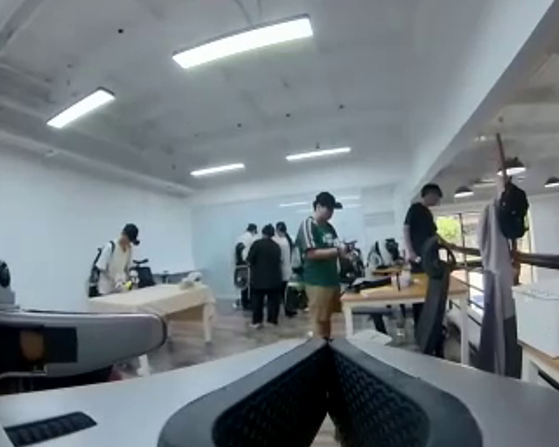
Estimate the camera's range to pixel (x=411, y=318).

about 10.8 feet

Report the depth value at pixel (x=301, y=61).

about 10.6 feet

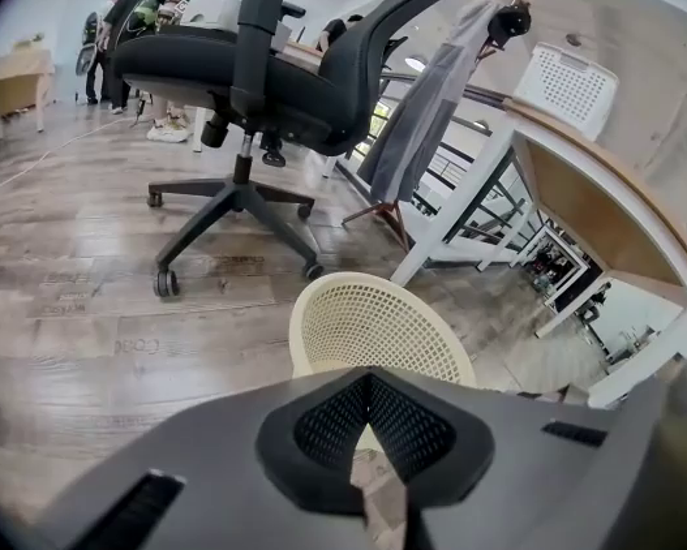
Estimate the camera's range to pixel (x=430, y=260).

about 3.1 feet

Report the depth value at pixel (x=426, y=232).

about 2.0 feet

